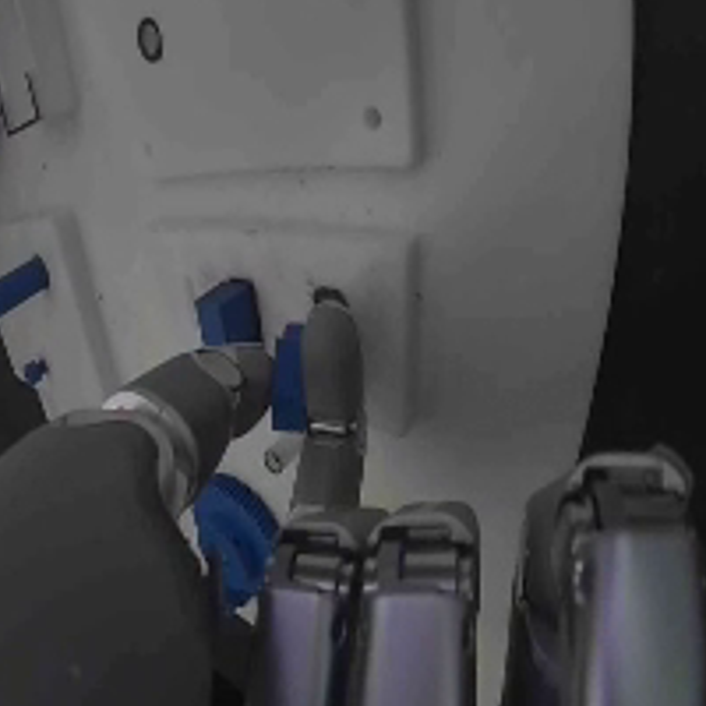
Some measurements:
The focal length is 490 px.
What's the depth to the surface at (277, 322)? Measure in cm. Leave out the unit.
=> 16.6
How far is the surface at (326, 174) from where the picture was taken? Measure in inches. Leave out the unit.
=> 5.6
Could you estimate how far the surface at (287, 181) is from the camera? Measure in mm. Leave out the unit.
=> 151
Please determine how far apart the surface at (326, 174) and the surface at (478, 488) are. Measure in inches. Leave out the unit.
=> 3.6
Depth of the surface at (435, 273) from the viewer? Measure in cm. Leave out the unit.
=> 13.7
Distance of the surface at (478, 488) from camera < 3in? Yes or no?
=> no
